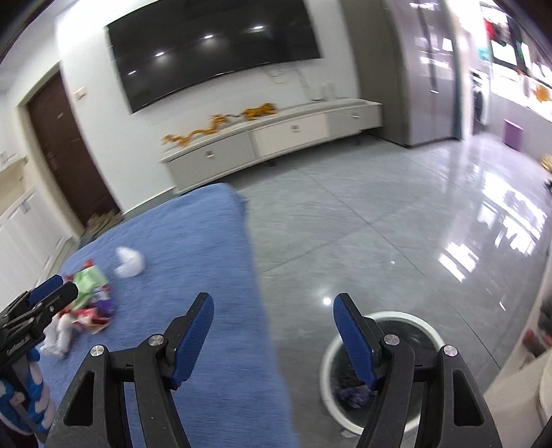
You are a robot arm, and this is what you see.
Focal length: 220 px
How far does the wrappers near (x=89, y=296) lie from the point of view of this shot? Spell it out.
Nine inches
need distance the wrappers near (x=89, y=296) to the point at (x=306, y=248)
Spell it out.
Thirty-two inches
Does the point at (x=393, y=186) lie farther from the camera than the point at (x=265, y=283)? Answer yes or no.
Yes
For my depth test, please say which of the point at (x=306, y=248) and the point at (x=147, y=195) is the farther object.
The point at (x=147, y=195)
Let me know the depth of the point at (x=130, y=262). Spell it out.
Eleven inches
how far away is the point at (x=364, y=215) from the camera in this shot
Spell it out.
Forty inches
